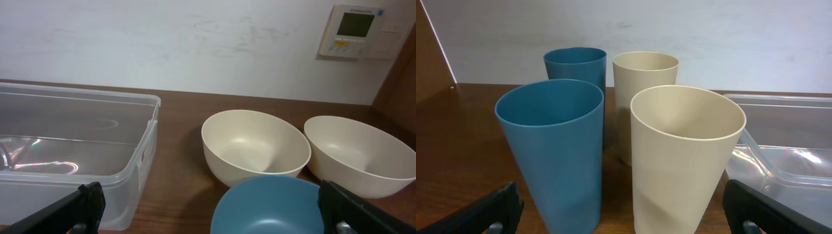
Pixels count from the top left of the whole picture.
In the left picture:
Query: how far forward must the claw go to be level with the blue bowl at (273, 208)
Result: 12.2 centimeters
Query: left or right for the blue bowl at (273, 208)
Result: right
